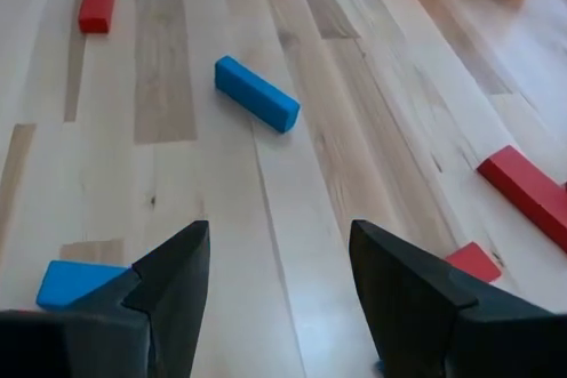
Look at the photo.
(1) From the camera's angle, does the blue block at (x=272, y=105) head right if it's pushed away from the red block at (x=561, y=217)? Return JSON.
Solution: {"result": "no"}
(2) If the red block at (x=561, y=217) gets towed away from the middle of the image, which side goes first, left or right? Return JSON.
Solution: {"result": "right"}
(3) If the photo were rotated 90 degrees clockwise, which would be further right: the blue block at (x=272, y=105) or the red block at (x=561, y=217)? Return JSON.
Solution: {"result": "the blue block"}
